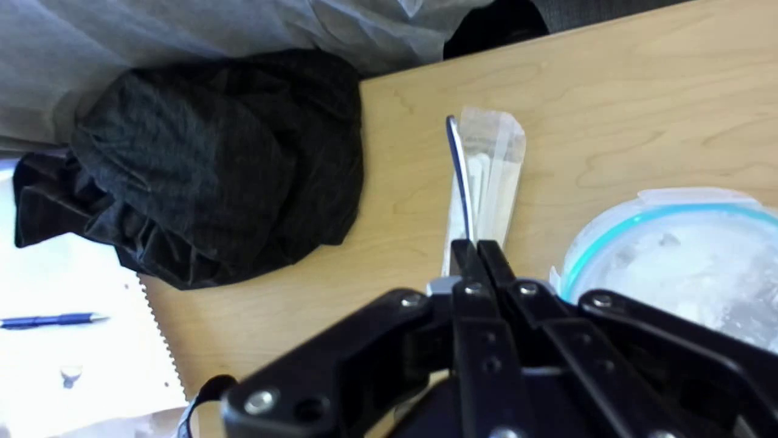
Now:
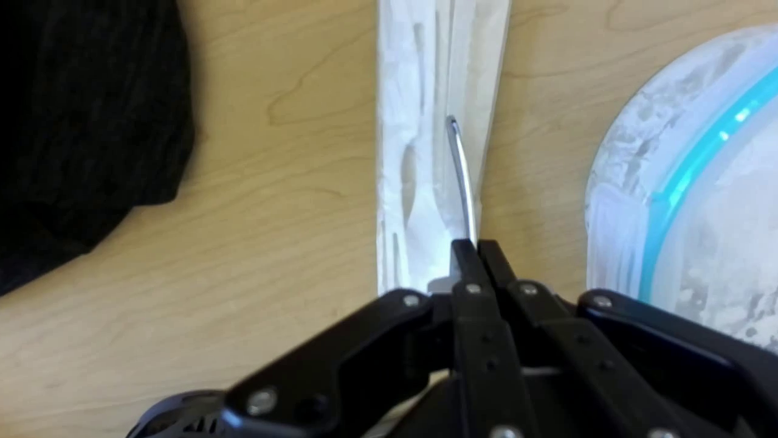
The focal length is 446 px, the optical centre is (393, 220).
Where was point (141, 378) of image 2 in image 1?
[297, 341]
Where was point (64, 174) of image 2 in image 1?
[303, 226]
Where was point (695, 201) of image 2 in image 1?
[586, 280]
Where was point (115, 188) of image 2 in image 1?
[320, 235]
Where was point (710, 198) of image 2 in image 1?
[595, 280]
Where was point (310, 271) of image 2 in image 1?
hidden
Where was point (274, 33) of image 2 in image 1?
[403, 171]
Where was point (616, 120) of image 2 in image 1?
[577, 235]
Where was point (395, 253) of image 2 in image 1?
hidden
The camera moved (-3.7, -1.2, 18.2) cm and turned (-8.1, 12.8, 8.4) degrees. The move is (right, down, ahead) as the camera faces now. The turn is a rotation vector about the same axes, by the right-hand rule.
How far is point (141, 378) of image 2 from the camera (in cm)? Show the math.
Same point in image 1: (297, 341)
Lens distortion: small
Corrected for the turn = (297, 341) rotated by (8.1, -12.8, -8.4) degrees = (206, 302)
Parallax in y = 302 - 378 = -76 px
Pixels from centre = 302 - 220 = 82 px
Depth = (focal length * move down - pixels from centre * move ahead) / parallax = (446 * (-1.2) - 82 * 18.2) / (-76) = (-535.2 - 1492.4) / (-76) = -2027.6 / (-76) = 26.7 cm
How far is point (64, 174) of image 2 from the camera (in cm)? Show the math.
Same point in image 1: (303, 226)
Lens distortion: small
Corrected for the turn = (303, 226) rotated by (8.1, -12.8, -8.4) degrees = (189, 183)
Parallax in x = 189 - 64 = 125 px
Pixels from centre = 189 - 393 = -204 px
Depth = (focal length * move right - pixels from centre * move ahead) / parallax = (446 * (-3.7) - (-204) * 18.2) / 125 = (-1650.2 - (-3712.8)) / 125 = 2062.6 / 125 = 16.5 cm
